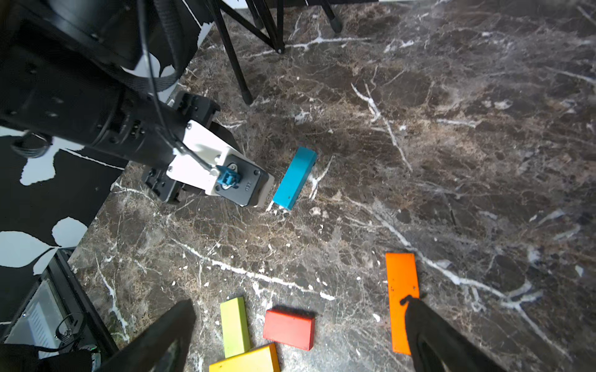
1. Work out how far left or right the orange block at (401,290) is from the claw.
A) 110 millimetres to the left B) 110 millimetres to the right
B) 110 millimetres to the right
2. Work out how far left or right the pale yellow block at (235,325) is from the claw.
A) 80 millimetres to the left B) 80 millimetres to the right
A) 80 millimetres to the left
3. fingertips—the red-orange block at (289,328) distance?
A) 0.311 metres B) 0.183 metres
B) 0.183 metres
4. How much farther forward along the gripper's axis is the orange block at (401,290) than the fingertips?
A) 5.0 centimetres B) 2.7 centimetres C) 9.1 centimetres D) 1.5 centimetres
C) 9.1 centimetres
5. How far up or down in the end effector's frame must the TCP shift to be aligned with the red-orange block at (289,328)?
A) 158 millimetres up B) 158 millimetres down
B) 158 millimetres down
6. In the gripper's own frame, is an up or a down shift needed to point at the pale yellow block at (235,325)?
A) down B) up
A) down
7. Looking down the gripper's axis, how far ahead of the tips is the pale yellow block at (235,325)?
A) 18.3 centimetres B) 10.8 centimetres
B) 10.8 centimetres
